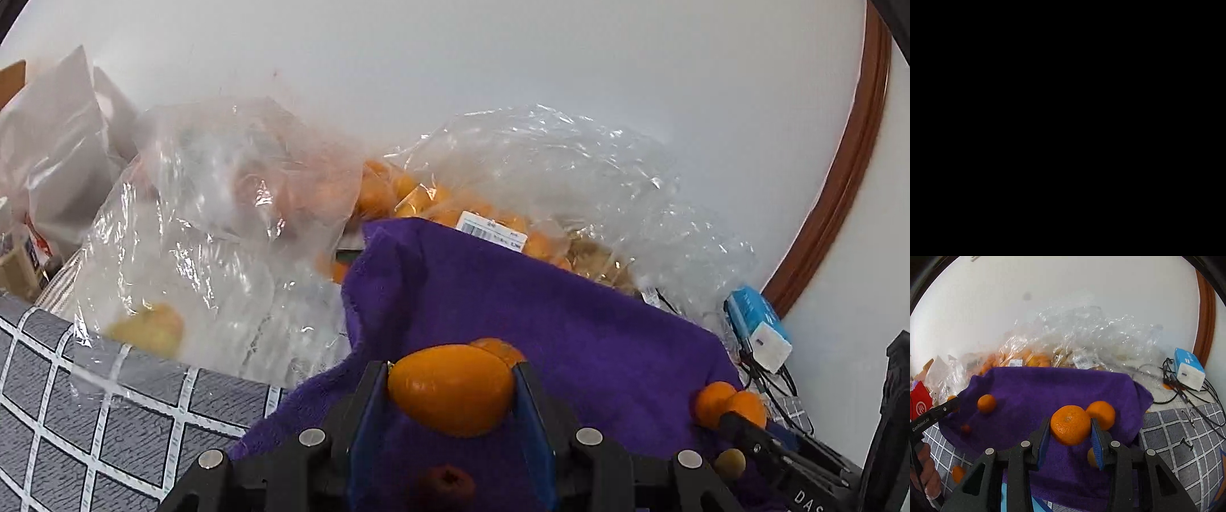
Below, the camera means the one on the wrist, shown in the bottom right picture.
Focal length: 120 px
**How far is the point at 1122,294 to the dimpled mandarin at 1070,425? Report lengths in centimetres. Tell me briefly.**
35.4 centimetres

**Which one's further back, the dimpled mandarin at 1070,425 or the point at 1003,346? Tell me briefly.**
I think the point at 1003,346.

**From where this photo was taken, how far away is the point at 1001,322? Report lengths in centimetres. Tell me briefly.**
Maybe 31.6 centimetres.

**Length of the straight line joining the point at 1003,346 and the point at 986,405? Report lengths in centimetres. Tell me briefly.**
Roughly 20.1 centimetres.

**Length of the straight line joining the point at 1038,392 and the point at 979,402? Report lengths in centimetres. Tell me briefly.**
Approximately 12.5 centimetres.

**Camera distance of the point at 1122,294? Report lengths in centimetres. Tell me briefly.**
23.6 centimetres, roughly.

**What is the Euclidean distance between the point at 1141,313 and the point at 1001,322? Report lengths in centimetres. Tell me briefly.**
My estimate is 44.5 centimetres.

